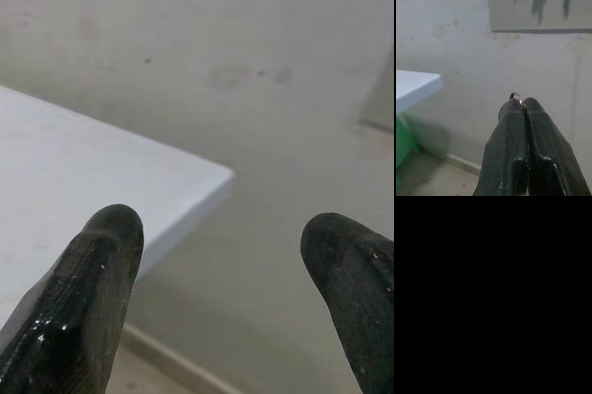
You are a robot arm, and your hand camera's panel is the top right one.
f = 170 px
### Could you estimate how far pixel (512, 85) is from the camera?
0.58 m

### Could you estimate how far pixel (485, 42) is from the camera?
0.55 m

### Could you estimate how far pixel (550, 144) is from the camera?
0.06 m

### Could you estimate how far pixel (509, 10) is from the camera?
0.45 m

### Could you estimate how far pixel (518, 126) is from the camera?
0.07 m

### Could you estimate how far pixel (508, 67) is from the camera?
0.55 m

